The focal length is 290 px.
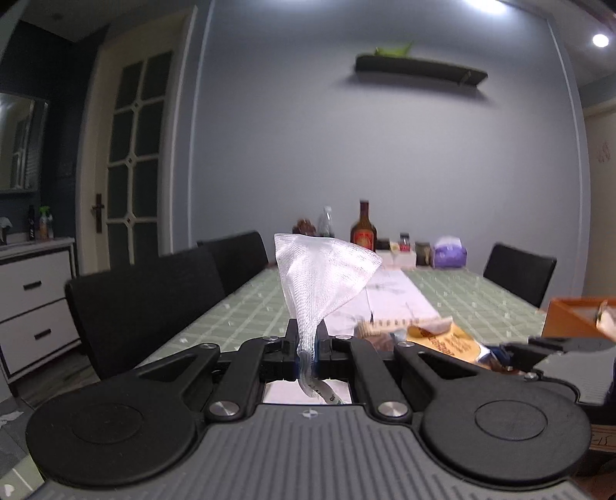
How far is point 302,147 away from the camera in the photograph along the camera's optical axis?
3.803ft

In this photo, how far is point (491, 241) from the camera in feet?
3.647

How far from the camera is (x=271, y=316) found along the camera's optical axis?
56.5 cm

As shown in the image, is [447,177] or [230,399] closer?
[230,399]

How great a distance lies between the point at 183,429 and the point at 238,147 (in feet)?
4.241

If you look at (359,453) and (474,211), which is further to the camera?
(474,211)

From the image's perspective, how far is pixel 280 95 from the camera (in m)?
1.134

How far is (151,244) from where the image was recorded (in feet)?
4.747

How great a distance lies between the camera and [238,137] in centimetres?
118.7

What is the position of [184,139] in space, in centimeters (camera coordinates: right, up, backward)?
(-59.6, 56.4, -121.0)

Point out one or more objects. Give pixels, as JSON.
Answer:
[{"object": "white mesh bag", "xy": [322, 277]}]

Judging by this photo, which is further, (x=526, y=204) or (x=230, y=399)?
(x=526, y=204)

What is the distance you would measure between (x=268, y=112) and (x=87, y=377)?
1782mm

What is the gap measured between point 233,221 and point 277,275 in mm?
469

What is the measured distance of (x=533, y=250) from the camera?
108.5 cm

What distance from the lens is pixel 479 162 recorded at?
106.7 cm

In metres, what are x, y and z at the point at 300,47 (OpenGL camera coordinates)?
(-0.038, 0.971, -1.079)

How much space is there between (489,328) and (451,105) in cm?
102.9
